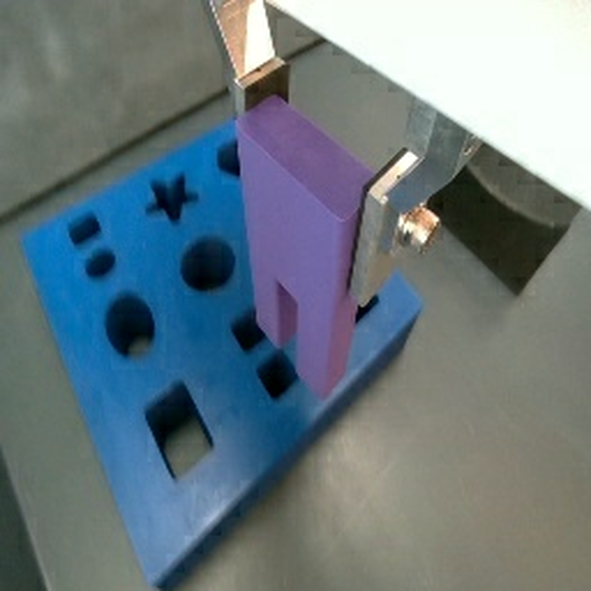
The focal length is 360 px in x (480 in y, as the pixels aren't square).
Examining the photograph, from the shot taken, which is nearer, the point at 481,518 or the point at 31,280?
the point at 481,518

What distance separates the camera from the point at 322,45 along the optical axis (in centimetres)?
52.9

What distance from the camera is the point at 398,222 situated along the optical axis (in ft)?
0.369

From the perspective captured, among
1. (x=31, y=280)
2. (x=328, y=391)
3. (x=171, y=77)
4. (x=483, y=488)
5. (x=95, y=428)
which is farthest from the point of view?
(x=171, y=77)

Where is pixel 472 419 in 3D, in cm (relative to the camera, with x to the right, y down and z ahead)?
(15.0, 7.4, 29.3)

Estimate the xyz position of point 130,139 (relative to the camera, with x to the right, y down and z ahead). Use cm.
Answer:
(-17.9, -13.4, 40.6)

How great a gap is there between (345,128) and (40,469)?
1.316 feet

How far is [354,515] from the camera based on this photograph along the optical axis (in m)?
0.257

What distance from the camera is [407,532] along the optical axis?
0.833 feet

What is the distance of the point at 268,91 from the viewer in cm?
14.5

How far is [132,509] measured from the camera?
0.206 meters

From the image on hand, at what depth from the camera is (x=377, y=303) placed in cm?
28.1

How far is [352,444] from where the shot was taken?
0.279 m

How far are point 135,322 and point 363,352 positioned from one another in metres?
0.182

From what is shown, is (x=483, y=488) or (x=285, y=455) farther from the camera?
(x=483, y=488)

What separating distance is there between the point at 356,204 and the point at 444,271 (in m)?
0.274

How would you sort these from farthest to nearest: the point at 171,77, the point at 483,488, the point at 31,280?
the point at 171,77
the point at 31,280
the point at 483,488

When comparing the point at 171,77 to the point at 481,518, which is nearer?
the point at 481,518

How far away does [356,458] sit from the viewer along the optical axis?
27.5 centimetres

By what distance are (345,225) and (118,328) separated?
0.747 feet

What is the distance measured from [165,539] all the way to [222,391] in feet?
0.236

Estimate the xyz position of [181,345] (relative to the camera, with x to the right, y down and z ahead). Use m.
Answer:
(-0.075, 0.025, 0.252)

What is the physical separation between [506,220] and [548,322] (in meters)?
0.084
